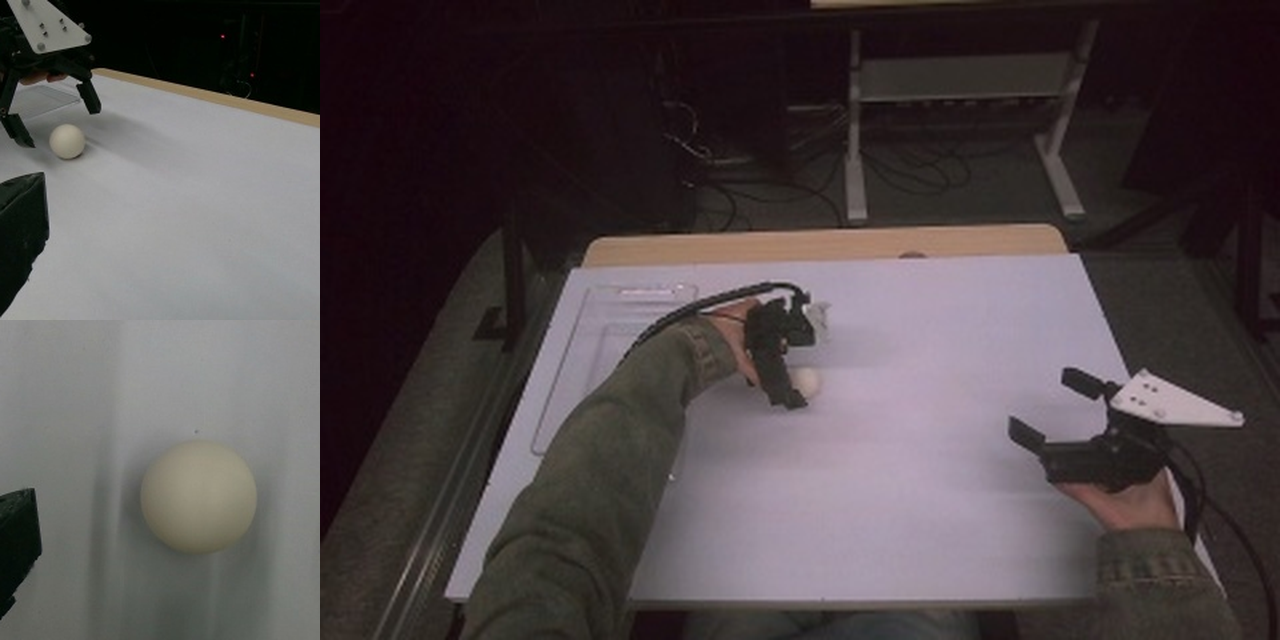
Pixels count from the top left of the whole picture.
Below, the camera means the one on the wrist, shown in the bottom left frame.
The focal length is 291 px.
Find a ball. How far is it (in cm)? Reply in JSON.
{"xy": [199, 496], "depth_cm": 8.8}
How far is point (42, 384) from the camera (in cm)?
13.1
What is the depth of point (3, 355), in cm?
13.2
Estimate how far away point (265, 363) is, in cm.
12.4
